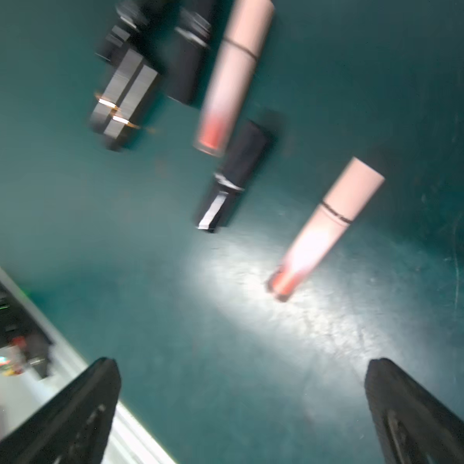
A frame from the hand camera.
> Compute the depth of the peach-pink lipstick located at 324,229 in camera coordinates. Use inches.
approximately 6.0 in
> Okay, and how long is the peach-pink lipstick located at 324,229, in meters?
approximately 0.096 m
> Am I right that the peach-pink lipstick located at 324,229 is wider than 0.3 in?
yes
